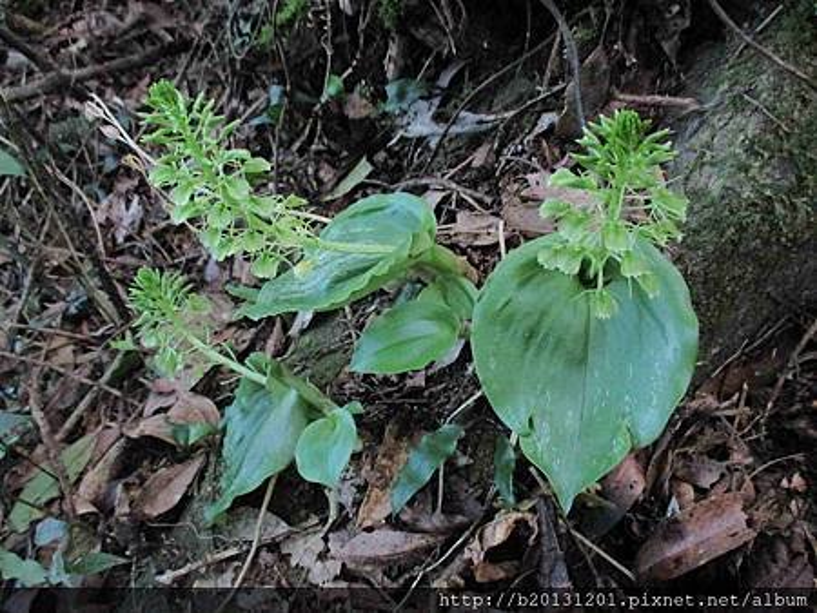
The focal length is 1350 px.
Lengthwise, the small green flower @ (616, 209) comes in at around 7.8 cm.
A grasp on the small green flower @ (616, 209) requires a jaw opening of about 5.2 cm.
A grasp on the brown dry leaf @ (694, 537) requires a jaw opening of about 2.4 cm.
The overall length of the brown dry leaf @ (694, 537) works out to 5.3 cm.
